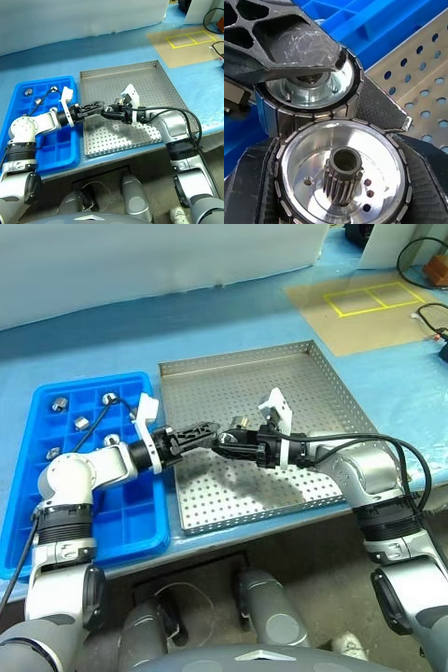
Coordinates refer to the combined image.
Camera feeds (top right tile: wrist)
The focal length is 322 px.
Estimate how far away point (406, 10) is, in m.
0.227
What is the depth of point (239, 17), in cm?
8.5
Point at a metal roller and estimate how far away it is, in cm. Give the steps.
Pixel: (339, 190)
Edges: (279, 200), (407, 177)
Size in the image = sqrt((407 - 279)^2 + (200 - 177)^2) = 130 px
Real size ≈ 3.4 cm
Distance from the camera = focal length * real size / size in the image = 322 * 3.4 / 130 = 8.4 cm
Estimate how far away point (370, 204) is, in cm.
8.2
